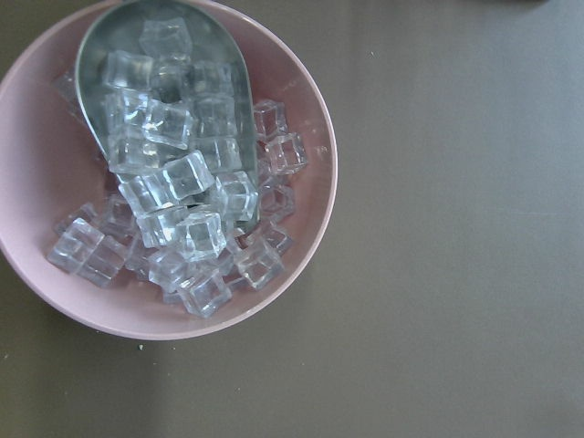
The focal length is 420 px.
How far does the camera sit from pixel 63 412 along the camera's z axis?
32.2 centimetres

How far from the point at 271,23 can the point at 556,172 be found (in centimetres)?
28.4

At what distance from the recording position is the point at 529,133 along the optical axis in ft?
1.237

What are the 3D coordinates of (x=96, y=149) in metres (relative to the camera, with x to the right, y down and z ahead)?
(-0.143, -0.050, 0.306)

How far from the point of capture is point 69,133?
28.9cm

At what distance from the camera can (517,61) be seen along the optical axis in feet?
1.238

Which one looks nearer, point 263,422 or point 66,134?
point 66,134

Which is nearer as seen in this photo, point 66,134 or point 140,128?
point 140,128

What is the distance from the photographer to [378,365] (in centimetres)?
35.5

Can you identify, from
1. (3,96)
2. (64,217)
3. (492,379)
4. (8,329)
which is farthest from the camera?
(492,379)

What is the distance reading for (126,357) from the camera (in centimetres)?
32.9

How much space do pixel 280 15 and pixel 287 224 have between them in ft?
0.596

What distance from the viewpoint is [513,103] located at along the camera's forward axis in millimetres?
376

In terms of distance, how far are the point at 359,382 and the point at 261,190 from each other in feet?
0.605

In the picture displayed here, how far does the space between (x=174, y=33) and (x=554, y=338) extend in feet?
1.288

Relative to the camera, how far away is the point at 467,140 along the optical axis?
0.370m

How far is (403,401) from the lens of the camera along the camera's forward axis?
0.357 meters

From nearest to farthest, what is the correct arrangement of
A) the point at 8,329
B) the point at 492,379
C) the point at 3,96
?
the point at 3,96 < the point at 8,329 < the point at 492,379

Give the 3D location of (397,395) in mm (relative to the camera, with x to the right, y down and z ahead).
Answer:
(88, 150, 356)

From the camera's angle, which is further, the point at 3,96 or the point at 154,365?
the point at 154,365

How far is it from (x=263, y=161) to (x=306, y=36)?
12.9 centimetres

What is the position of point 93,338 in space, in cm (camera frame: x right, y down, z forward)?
(-15.5, 9.4, 32.7)

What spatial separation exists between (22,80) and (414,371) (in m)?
0.353
